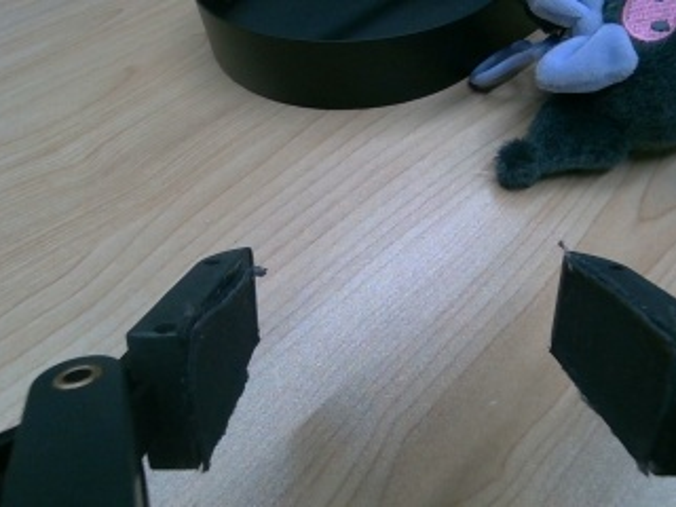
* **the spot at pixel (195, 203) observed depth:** 17.1 cm
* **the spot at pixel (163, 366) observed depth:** 6.9 cm
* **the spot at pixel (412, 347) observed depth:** 13.0 cm
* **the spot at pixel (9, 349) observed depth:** 14.3 cm
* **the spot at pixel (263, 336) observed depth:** 13.7 cm
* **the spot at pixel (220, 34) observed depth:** 19.9 cm
